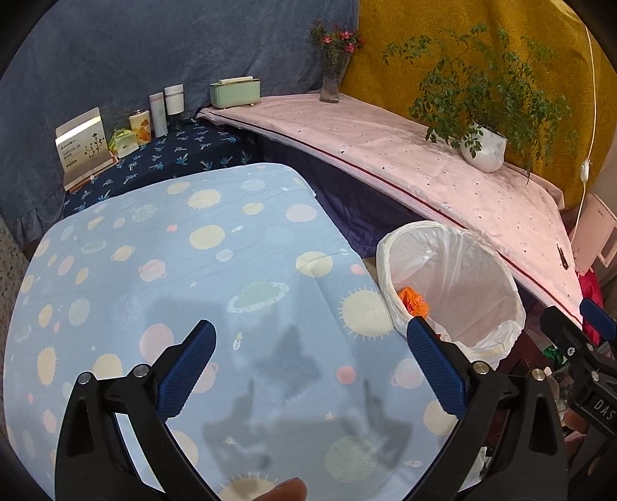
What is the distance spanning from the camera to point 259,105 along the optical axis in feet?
2.739

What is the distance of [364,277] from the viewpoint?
0.293m

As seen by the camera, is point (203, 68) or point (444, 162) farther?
point (203, 68)

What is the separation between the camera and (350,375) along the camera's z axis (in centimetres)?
20.5

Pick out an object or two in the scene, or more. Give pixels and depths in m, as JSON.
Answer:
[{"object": "orange bag", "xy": [413, 301], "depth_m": 0.424}, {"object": "blue table", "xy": [162, 246], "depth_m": 0.302}]

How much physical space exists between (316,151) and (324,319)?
0.405 metres

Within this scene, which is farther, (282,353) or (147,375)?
(282,353)

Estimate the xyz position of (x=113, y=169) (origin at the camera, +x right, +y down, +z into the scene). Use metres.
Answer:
(-0.642, -0.263, 0.543)

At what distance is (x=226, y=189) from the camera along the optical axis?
0.415 metres

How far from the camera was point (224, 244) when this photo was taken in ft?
1.036

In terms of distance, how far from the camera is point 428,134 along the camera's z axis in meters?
0.587

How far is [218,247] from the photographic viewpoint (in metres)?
0.312

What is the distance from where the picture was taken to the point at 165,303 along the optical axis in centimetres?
24.0

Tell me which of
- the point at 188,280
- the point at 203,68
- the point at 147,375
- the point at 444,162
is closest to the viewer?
the point at 147,375

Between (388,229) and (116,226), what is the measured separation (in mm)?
686

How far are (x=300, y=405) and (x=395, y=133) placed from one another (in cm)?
77.4

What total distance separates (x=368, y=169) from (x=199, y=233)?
1.113ft

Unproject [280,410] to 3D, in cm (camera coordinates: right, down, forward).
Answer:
(-2.6, 14.4, 17.7)
